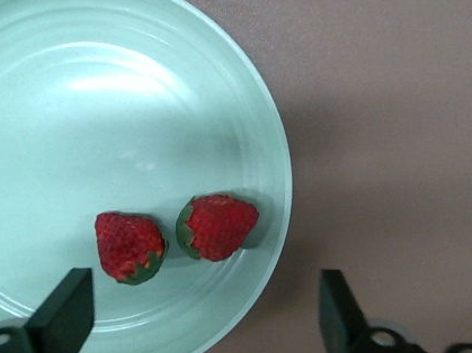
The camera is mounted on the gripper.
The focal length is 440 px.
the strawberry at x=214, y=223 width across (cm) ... 3.2
